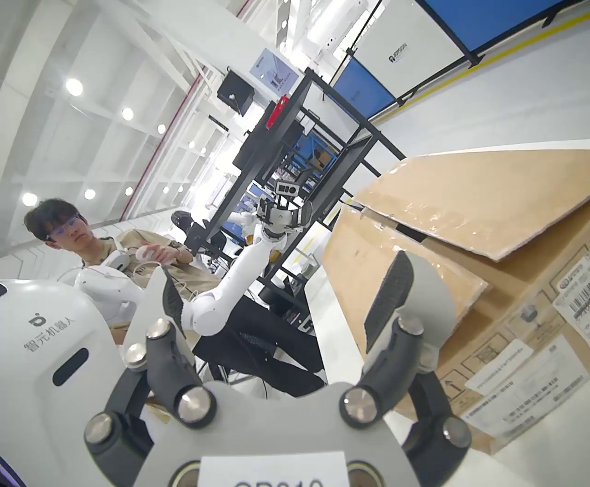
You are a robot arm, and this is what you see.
Q1. how far away is the spot at <190, 20> from the camera in this shot
I need it in centimetres. Roughly is fine.
A1. 291 cm

Q2. The spot at <71, 343> is how far from the camera in centimetres? Roughly is fine.
A2. 33 cm

Q3. How far away from the viewer does the spot at <200, 436> sit in centimetres? Roughly is fine.
A3. 5 cm

Q4. If you measured from the camera, would the spot at <193, 28> or the spot at <83, 468> be closer?
A4. the spot at <83, 468>

Q5. How far off is the spot at <188, 23> from whoever took this picture in centimetres? Roughly is fine.
A5. 292 cm

